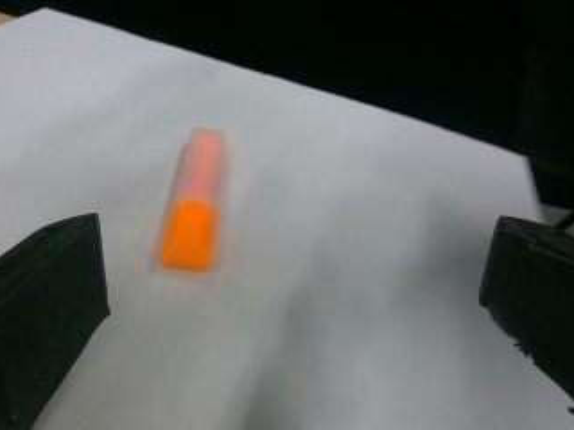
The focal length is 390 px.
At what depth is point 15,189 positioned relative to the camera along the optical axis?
213 mm

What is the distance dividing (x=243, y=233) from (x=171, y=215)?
0.043m

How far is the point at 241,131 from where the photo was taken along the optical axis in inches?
11.86

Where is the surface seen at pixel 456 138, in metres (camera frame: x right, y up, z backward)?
(0.150, 0.068, -0.359)

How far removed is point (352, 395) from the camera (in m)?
0.172

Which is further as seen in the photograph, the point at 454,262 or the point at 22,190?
the point at 454,262

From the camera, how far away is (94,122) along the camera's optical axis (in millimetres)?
273

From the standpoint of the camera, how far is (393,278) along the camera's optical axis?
0.225 m

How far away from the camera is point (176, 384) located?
0.158 metres

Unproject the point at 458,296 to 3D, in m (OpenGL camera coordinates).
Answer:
(0.096, -0.046, -0.226)

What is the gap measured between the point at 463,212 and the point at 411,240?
5.9 cm

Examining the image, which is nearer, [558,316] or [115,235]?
[558,316]

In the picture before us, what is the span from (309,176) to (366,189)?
0.042 m

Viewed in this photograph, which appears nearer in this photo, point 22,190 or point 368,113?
point 22,190

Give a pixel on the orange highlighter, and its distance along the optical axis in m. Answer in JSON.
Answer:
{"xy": [196, 210], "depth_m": 0.208}

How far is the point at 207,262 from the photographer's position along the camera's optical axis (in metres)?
0.198

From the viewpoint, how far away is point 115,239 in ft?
0.668
